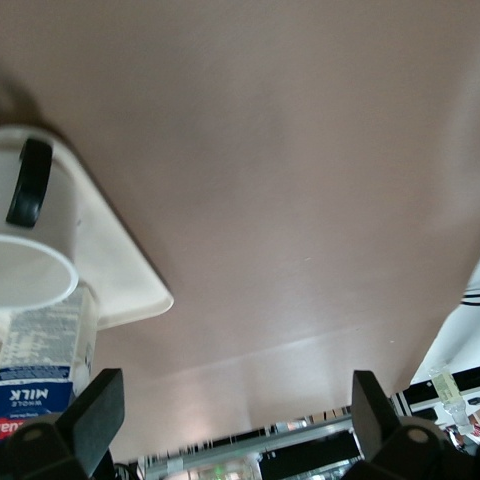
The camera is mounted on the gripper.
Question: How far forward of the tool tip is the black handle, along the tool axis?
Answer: Roughly 3.8 inches.

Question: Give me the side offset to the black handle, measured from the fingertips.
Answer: From here, 5.4 inches to the left.

